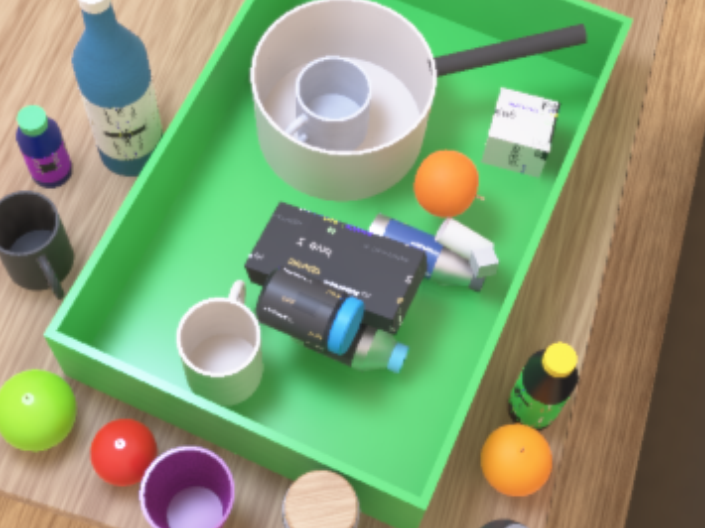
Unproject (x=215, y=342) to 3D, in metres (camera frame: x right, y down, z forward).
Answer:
(-0.146, 0.083, 1.295)

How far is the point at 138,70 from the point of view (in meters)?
1.212

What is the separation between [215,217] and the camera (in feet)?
4.457

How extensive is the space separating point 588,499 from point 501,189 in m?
0.844

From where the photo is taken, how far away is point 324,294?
3.847 ft

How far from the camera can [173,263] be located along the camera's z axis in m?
1.334

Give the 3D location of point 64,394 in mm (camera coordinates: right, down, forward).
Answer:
(-286, 129, 1211)

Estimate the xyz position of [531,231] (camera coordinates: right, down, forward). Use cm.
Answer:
(20.1, -3.7, 136.7)

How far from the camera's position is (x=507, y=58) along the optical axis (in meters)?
1.316

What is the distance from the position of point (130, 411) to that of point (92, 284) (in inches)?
5.70

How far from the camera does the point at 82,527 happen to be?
199.4cm

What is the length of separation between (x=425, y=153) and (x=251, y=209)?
213 millimetres

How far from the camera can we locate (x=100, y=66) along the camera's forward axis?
1189 millimetres

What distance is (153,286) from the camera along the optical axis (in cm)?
132.2

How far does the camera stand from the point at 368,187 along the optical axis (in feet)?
4.433

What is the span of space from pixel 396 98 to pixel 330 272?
290 mm
